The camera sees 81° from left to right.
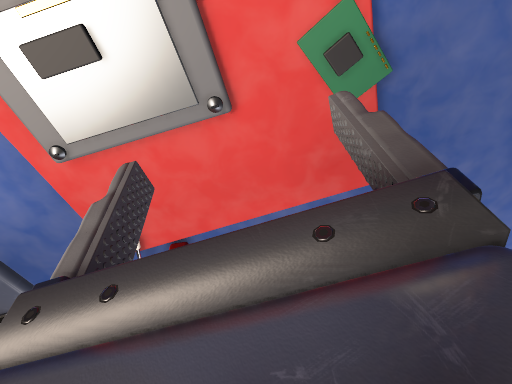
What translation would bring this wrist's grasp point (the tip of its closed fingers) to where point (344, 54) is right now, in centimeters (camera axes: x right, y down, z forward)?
(9.7, -11.0, 13.7)

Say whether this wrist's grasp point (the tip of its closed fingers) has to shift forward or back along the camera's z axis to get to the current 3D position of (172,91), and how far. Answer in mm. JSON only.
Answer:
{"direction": "forward", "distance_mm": 137}

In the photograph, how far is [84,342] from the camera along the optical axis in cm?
6.0

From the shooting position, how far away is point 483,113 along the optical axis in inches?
14.34

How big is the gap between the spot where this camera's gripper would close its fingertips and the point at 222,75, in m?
0.175

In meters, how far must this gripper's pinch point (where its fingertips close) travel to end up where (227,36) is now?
0.175

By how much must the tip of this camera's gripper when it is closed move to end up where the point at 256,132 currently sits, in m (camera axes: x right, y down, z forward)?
(0.012, -0.044, 0.187)

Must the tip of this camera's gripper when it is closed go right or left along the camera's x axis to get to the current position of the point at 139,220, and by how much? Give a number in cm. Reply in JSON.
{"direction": "left", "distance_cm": 4.3}

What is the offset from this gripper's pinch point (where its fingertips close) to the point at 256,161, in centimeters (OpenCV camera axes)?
(1.2, -1.3, 21.1)

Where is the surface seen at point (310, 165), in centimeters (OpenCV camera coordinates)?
(6.9, -3.3, 37.5)

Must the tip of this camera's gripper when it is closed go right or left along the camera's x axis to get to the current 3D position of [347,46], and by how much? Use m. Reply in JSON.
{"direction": "right", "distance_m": 0.099}

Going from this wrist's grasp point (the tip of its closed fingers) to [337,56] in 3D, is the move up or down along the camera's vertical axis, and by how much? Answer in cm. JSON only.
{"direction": "up", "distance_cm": 10.9}

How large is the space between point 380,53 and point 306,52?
0.243 feet

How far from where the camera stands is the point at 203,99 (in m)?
0.301

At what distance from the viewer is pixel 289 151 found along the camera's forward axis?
360mm

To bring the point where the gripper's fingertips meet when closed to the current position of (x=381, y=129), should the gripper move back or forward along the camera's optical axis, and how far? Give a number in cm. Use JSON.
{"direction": "back", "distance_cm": 4.8}

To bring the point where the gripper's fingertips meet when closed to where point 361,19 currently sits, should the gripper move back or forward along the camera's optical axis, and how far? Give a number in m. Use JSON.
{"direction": "forward", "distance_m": 0.123}

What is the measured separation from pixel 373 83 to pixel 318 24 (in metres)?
0.087

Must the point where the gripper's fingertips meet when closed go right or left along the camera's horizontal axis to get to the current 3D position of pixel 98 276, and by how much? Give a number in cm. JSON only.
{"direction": "left", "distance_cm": 2.8}

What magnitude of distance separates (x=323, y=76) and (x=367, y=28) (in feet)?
0.186
